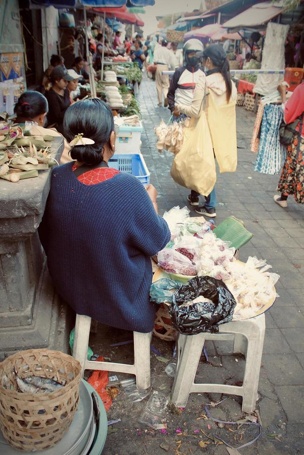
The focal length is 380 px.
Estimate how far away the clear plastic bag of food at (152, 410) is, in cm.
244.1
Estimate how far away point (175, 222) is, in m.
3.26
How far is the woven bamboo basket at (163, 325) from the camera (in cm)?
289.1
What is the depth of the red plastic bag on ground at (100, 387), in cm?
257.0
